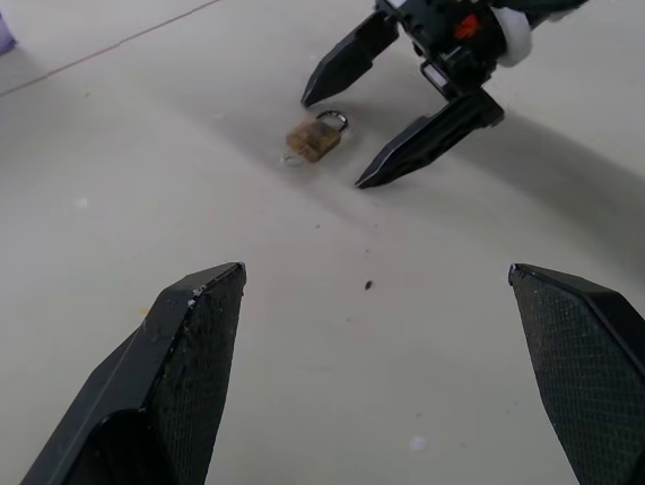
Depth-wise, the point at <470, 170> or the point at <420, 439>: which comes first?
Should be the point at <420, 439>.
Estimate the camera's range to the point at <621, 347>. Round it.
Somewhere near 6 centimetres.
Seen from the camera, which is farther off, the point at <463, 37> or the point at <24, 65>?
The point at <24, 65> is further away.
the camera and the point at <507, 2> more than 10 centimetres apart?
yes
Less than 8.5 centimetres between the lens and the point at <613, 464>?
yes
